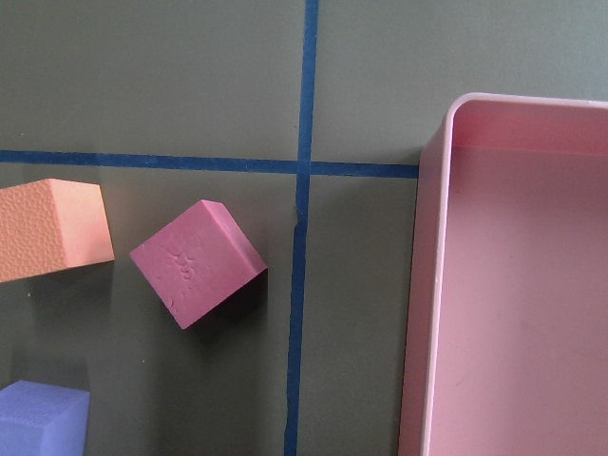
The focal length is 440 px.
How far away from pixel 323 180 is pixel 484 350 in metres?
0.177

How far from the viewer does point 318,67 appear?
1.095ft

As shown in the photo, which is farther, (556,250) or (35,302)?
(35,302)

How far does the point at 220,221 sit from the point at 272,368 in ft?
0.424

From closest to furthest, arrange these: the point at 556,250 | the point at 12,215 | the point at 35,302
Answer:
the point at 12,215
the point at 556,250
the point at 35,302

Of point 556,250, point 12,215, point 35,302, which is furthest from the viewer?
point 35,302

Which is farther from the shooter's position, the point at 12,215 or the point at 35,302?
the point at 35,302

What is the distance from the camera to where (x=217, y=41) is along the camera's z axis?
13.27 inches

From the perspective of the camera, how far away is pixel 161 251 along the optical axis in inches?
11.24

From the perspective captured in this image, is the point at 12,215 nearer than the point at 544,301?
Yes

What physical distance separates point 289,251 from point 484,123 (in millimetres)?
163

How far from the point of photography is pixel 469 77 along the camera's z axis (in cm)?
32.9

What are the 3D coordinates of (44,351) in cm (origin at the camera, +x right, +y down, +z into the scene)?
(-21.0, 10.1, 35.2)

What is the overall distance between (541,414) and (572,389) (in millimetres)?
30

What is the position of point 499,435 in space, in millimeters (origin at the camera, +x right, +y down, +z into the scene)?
(147, 159, 333)

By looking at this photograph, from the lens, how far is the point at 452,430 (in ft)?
1.097

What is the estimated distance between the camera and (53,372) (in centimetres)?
35.2

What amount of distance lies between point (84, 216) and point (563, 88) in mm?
364

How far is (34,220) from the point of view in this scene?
0.286 meters

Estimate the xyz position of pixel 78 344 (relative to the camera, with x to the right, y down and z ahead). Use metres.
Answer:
(-0.181, 0.094, 0.350)

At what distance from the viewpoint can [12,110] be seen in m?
0.347

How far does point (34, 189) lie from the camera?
286 mm

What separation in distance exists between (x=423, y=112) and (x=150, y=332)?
0.889 feet
